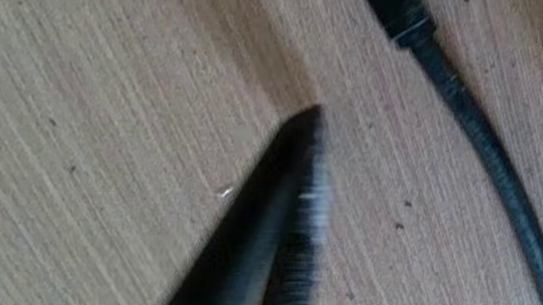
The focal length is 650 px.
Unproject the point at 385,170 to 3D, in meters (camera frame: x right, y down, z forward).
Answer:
(0.026, 0.004, 0.146)

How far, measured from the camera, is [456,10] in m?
0.122

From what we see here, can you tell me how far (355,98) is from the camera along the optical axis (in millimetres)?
139

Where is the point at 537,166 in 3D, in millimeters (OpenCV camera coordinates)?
(58, 3, 133)

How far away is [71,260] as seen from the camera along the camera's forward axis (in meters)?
0.182

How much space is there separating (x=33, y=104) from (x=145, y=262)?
47 mm

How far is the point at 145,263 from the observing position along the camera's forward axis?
0.578 ft

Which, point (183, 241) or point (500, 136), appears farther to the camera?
point (183, 241)

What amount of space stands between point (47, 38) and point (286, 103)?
0.053 metres

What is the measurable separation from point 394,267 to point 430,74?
2.18 inches

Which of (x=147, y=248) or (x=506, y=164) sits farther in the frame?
(x=147, y=248)

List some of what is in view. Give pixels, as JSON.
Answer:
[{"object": "ethernet cable", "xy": [507, 199]}]

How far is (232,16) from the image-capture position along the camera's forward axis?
0.451 ft

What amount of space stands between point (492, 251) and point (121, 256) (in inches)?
3.72

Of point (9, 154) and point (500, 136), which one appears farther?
point (9, 154)

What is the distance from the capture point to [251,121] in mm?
148

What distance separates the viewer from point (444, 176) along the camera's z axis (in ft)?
0.468

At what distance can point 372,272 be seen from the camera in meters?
0.161
